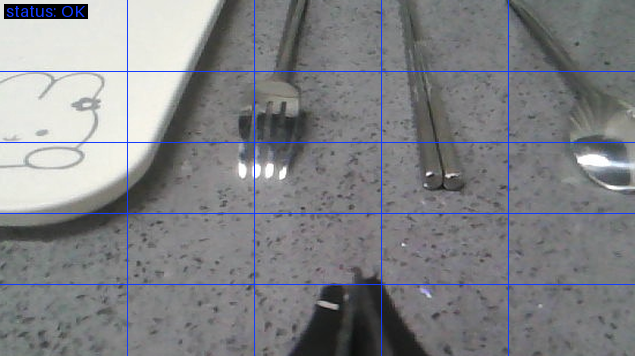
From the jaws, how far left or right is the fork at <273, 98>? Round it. Left 0.03 m.
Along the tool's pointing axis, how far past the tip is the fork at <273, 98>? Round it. 0.12 m.
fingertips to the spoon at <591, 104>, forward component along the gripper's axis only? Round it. 0.15 m.
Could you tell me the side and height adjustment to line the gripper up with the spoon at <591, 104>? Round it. Right 0.11 m, up 0.01 m.
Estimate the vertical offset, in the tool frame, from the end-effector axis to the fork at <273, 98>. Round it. Up 0.02 m.
